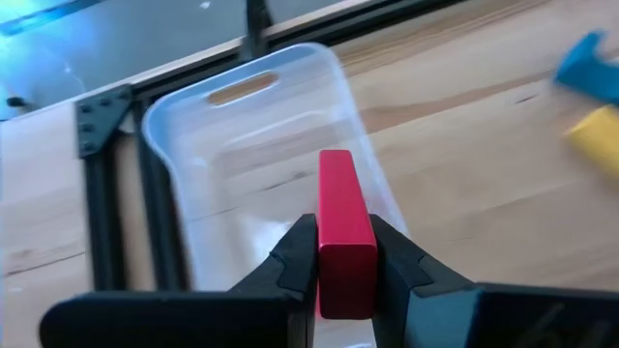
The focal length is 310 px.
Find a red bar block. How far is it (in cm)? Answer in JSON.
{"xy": [340, 197], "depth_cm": 9.7}
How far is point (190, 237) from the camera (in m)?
0.28
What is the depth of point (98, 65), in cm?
148.9
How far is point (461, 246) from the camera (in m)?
0.24
